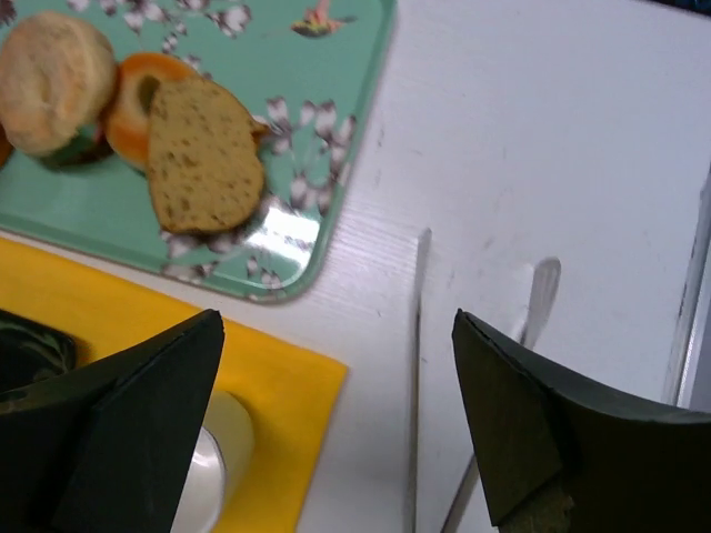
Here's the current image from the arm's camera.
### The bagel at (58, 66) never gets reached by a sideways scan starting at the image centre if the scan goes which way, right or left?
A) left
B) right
B

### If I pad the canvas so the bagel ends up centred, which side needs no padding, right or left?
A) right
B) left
A

